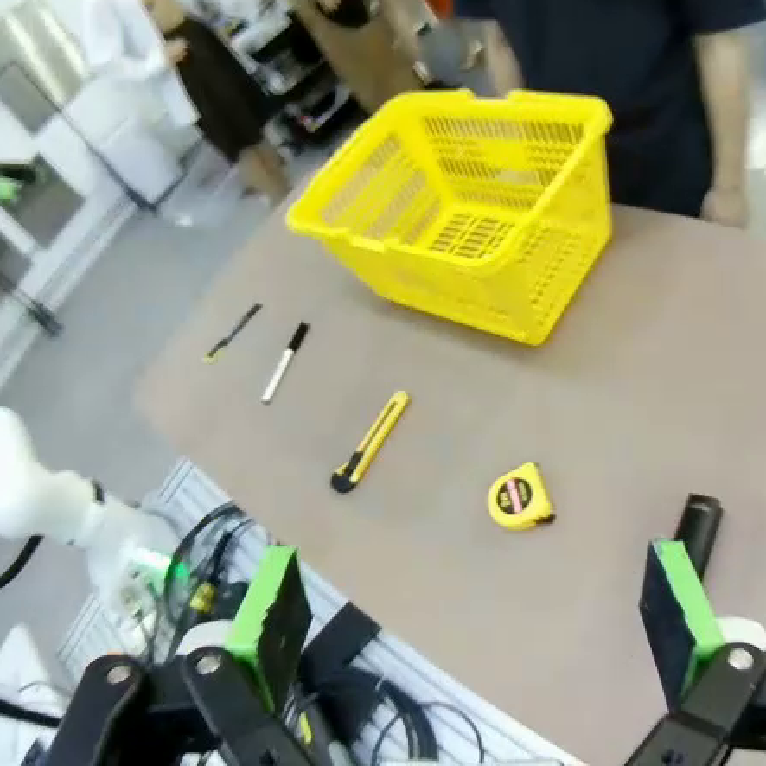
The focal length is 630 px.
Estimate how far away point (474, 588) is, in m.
0.60
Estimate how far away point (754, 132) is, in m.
2.04
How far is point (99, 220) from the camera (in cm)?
365.5
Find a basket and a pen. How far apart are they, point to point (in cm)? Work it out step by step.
Basket: pixel (464, 203), depth ≈ 90.6 cm
Pen: pixel (303, 329), depth ≈ 92.9 cm
Offset across the image ≈ 30.5 cm
Depth offset = 92.9 − 90.6 = 2.3 cm
Total distance = √(offset across the image² + depth offset²) = √(30.5² + 2.3²) = 30.6 cm
